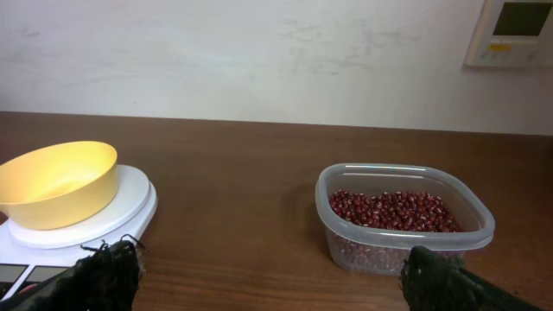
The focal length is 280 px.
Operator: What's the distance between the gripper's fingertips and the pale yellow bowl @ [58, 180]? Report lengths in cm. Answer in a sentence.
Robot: Distance from the claw tips to the pale yellow bowl @ [58, 180] is estimated at 35.9 centimetres.
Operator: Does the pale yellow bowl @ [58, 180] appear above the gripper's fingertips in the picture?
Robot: Yes.
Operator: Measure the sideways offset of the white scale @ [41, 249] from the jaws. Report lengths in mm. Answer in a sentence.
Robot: The lateral move that lines the hand up with the white scale @ [41, 249] is 231 millimetres to the left.
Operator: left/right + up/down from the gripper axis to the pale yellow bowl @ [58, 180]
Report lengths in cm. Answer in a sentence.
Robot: The sideways and vertical offset from the gripper's axis to the pale yellow bowl @ [58, 180] is 26.5 centimetres to the left and 9.8 centimetres down.
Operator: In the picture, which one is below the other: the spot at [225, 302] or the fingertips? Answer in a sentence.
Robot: The spot at [225, 302] appears below the fingertips in the picture.
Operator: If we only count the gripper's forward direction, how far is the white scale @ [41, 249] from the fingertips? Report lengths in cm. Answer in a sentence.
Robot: The forward offset of the white scale @ [41, 249] from the gripper's fingertips along the gripper's axis is 13.7 centimetres.
